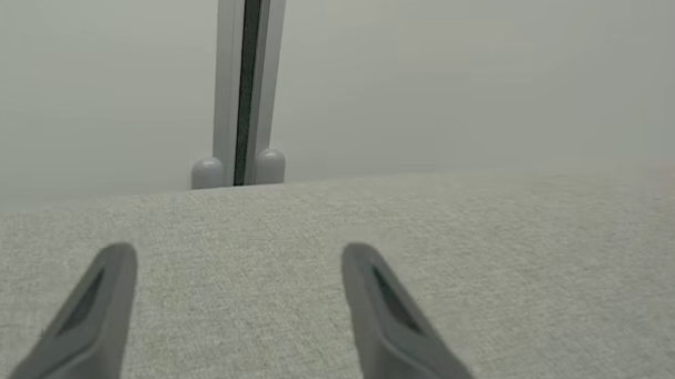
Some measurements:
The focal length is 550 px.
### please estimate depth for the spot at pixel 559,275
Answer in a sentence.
It's roughly 10.8 inches from the lens.

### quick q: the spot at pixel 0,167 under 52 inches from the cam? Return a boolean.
True

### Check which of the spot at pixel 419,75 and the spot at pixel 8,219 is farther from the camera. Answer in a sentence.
The spot at pixel 419,75 is the farther one.

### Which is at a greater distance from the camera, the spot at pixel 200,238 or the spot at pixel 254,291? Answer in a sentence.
The spot at pixel 200,238 sits farther back.

